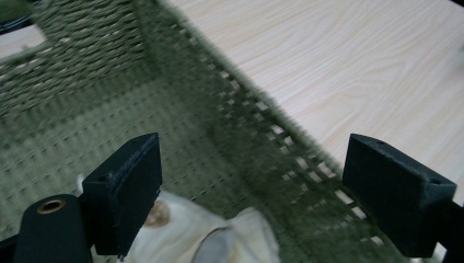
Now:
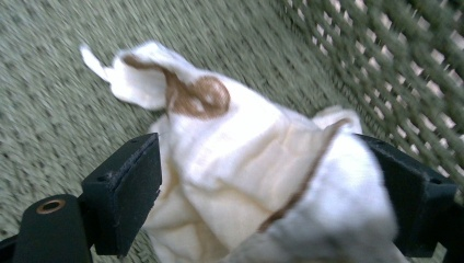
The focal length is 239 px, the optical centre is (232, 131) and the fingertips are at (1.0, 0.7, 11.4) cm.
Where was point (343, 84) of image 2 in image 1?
[255, 191]
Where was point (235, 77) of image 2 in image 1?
[182, 191]
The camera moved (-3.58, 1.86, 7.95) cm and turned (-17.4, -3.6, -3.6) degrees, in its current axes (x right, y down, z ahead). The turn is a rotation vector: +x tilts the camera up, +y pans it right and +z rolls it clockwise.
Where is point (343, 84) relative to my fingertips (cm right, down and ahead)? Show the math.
In image 1: (255, 191)
Lens distortion: small
Corrected for the turn = (255, 191) rotated by (17.4, 3.6, 3.6) degrees = (268, 119)
Parallax in x = 268 - 343 = -75 px
Pixels from centre = 268 - 232 = 36 px
Depth = (focal length × move right - pixels from centre × move ahead) / parallax = (239 × (-3.58) - 36 × 7.95) / (-75) = (-855.62 - 286.2) / (-75) = -1141.82 / (-75) = 15.2 cm
Right of the camera = (x - centre x) × depth / focal length = (343 - 232) × 15.2 / 239 = 7.1 cm
Down from the camera = (y - centre y) × depth / focal length = (84 - 131) × 15.2 / 239 = -3.0 cm
From the fingertips = (right, down, depth) - fingertips = (7.1, -3.0, 15.2) - (1.0, 0.7, 11.4) = (6.1, -3.7, 3.8) cm
Between the fingers? no
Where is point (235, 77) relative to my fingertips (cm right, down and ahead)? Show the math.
In image 1: (182, 191)
Lens distortion: small
Corrected for the turn = (182, 191) rotated by (17.4, 3.6, 3.6) degrees = (197, 114)
Parallax in x = 197 - 235 = -38 px
Pixels from centre = 197 - 232 = -35 px
Depth = (focal length × move right - pixels from centre × move ahead) / parallax = (239 × (-3.58) - (-35) × 7.95) / (-38) = (-855.62 - (-278.25)) / (-38) = -577.37 / (-38) = 15.2 cm
Right of the camera = (x - centre x) × depth / focal length = (235 - 232) × 15.2 / 239 = 0.2 cm
Down from the camera = (y - centre y) × depth / focal length = (77 - 131) × 15.2 / 239 = -3.4 cm
From the fingertips = (right, down, depth) - fingertips = (0.2, -3.4, 15.2) - (1.0, 0.7, 11.4) = (-0.8, -4.1, 3.8) cm
Between the fingers? no
